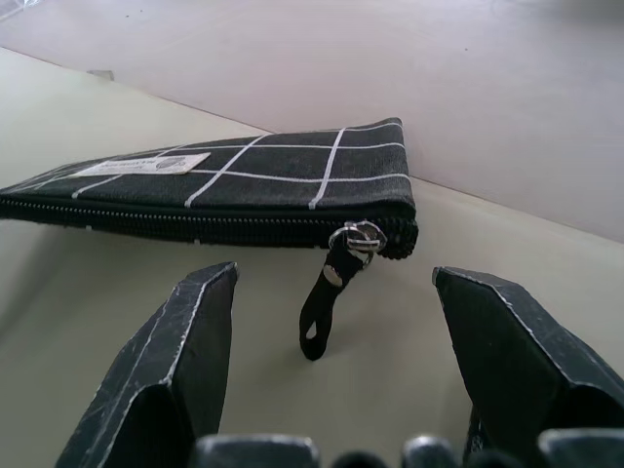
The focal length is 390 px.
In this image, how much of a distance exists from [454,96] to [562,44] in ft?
0.266

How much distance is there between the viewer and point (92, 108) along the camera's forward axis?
0.297 metres

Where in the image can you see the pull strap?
(327, 306)

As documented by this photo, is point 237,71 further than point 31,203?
Yes

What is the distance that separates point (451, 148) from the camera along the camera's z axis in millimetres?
202

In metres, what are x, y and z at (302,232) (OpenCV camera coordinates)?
(-0.001, 0.000, 0.116)

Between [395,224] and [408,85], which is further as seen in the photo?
[408,85]

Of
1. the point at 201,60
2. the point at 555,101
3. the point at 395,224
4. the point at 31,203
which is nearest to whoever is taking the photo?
the point at 395,224

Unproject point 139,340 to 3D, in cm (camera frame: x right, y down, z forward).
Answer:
(-2.7, 1.8, 6.3)

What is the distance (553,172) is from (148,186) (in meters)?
0.182

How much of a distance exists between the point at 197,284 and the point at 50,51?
0.416 metres

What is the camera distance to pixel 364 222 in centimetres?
10.7

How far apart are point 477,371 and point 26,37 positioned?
0.514 metres

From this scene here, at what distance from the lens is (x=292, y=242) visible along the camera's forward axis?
118mm

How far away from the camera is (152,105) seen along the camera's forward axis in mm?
283

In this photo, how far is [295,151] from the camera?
166 mm

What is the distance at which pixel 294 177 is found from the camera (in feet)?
0.461

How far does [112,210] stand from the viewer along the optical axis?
0.461 ft
